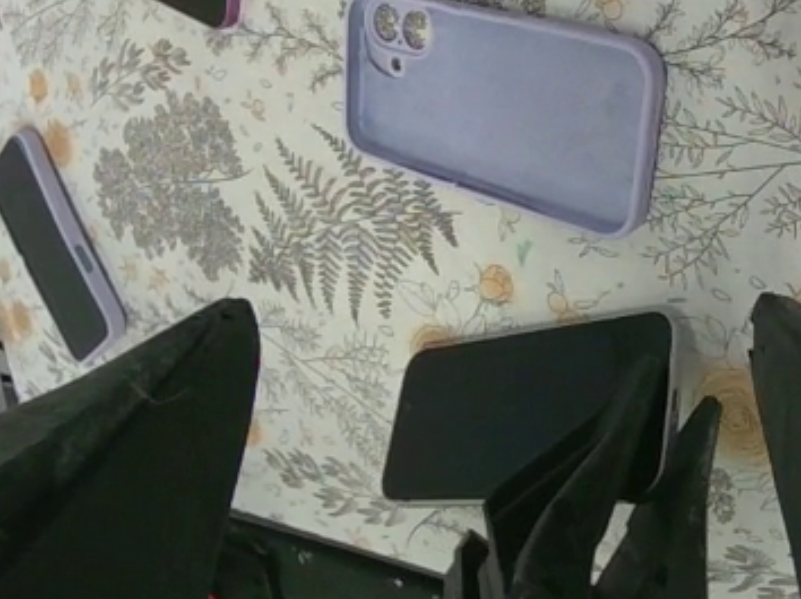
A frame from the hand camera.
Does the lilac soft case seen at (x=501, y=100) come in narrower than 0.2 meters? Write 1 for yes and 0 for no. 1
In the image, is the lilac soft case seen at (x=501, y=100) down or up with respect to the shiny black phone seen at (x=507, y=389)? up
